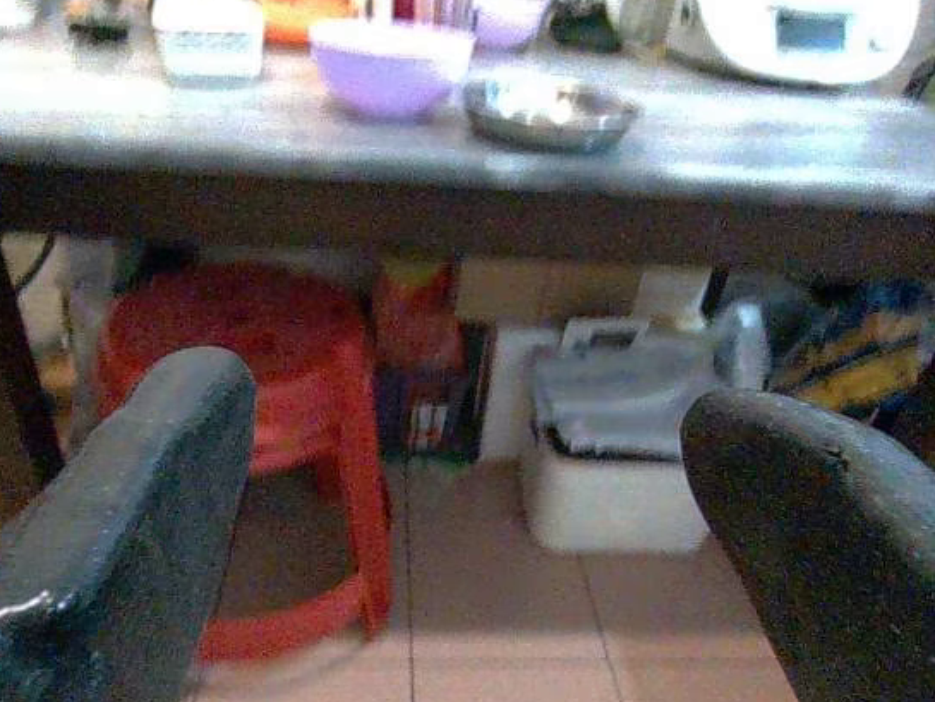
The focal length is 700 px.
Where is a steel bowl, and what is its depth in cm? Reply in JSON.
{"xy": [527, 122], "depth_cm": 52.2}
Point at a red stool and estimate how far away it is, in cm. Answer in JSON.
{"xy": [295, 328], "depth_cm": 78.6}
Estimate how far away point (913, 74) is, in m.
1.114
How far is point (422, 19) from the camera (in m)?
0.765
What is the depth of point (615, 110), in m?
0.604
